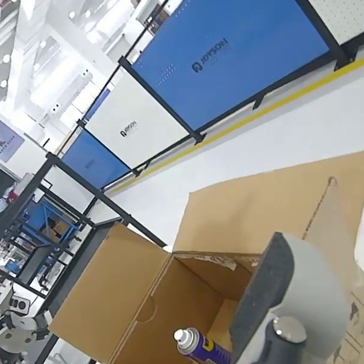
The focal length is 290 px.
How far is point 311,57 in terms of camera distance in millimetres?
2361

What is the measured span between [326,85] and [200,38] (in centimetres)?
104.2

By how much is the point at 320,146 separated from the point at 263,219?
159.8 centimetres

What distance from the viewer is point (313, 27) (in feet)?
7.22

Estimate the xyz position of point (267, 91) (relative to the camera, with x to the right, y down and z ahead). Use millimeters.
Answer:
(716, -750, 2713)

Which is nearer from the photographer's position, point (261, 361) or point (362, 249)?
point (261, 361)

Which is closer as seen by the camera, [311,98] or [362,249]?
[362,249]

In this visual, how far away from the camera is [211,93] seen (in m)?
2.92

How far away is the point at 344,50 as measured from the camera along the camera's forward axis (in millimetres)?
2242

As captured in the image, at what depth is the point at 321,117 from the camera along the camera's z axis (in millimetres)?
2025

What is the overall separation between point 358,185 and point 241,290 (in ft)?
0.88

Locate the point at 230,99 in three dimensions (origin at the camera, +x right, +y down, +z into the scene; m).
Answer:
(0.427, -0.729, 2.890)

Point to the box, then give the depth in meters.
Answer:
(140, 313), 0.464 meters

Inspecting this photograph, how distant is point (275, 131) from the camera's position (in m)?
2.30

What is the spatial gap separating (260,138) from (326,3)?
92.4cm

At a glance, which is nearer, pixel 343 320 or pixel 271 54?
pixel 343 320

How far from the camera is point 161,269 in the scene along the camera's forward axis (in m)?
0.50

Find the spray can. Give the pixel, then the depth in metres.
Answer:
[202, 354], 0.410 metres

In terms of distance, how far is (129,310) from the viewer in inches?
18.32
